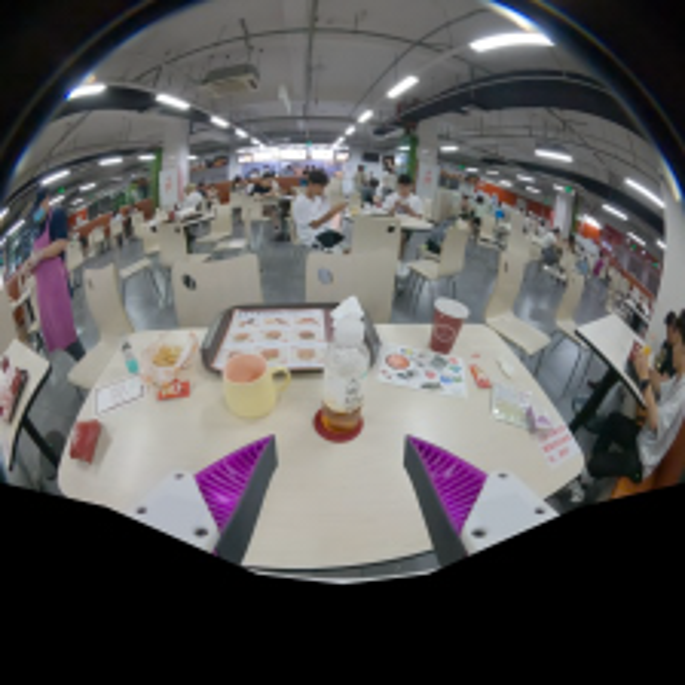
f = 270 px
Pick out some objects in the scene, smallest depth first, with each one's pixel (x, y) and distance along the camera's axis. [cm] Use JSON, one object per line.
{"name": "clear plastic bottle", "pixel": [347, 362], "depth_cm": 36.8}
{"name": "yellow mug", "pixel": [252, 392], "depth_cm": 43.1}
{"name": "dark red paper cup", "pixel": [451, 316], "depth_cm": 60.1}
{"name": "colorful sticker sheet", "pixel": [402, 365], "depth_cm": 62.3}
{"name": "colorful sticker sheet", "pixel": [285, 337], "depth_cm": 67.1}
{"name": "brown serving tray", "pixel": [221, 322], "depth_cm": 69.0}
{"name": "beige chair", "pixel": [203, 292], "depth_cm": 87.2}
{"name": "beige chair", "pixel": [331, 276], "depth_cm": 93.6}
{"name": "beige chair", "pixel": [499, 307], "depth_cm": 151.8}
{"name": "beige chair", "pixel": [368, 233], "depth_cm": 182.6}
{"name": "beige chair", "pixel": [451, 261], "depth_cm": 197.3}
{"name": "beige chair", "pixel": [221, 227], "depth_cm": 295.2}

